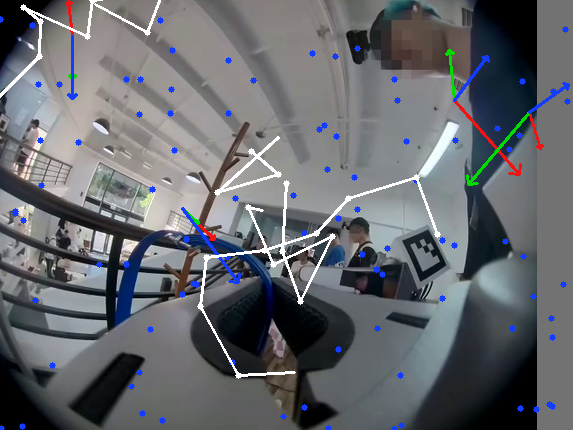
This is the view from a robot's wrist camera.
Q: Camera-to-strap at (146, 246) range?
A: 10 centimetres.
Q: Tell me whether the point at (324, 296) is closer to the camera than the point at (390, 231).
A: Yep.
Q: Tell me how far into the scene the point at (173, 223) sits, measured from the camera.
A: 527 centimetres.
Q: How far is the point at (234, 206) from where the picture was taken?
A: 438 centimetres.
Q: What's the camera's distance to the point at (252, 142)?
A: 357 centimetres.
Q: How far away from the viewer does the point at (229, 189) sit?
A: 468 centimetres.
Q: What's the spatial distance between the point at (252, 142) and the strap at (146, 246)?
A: 411 centimetres.
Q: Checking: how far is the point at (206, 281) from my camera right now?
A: 254 centimetres.
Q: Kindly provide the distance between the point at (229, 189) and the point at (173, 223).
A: 328 centimetres.
